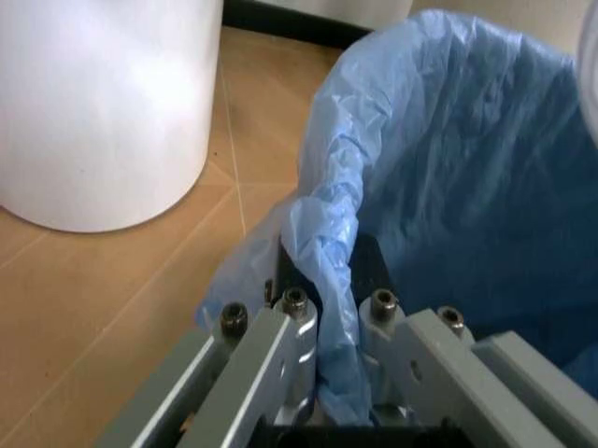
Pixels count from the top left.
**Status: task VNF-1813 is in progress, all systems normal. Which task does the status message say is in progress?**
VNF-1813

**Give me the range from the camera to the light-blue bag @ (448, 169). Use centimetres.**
17.9 cm.

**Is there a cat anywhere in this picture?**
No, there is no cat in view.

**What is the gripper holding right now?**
A thin blue plastic bag

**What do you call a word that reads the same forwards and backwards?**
A word that reads the same both ways is called a palindrome.

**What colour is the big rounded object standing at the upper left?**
It is white.

